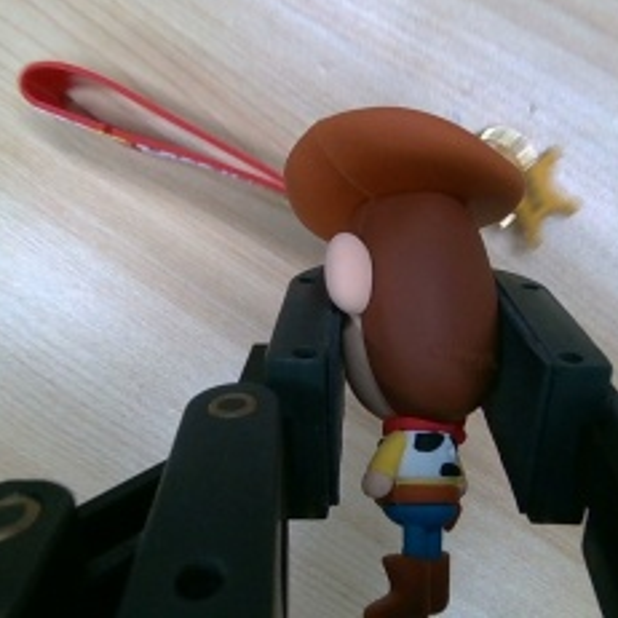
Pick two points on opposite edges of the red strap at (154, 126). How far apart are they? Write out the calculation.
Real size ≈ 1.4 cm
Edges: (145, 152), (162, 107)
Size in pixels = √((162 - 145)² + (152 - 107)²) = 48 px
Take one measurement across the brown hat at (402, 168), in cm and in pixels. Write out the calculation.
Real size ≈ 3.6 cm
Edges: (287, 179), (503, 160)
Size in pixels = √((503 - 287)² + (179 - 160)²) = 217 px
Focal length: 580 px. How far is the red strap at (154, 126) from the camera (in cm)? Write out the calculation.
Distance from the camera = focal length · real size / size in pixels = 580 · 1.4 / 48 = 16.9 cm
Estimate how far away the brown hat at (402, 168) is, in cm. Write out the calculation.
Distance from the camera = focal length · real size / size in pixels = 580 · 3.6 / 217 = 9.6 cm
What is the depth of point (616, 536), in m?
0.068
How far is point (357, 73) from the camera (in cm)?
16.9
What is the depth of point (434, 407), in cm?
8.6
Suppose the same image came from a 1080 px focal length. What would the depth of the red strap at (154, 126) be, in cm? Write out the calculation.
Distance from the camera = focal length · real size / size in pixels = 1080 · 1.4 / 48 = 31.5 cm
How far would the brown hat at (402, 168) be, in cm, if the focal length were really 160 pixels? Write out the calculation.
Distance from the camera = focal length · real size / size in pixels = 160 · 3.6 / 217 = 2.7 cm
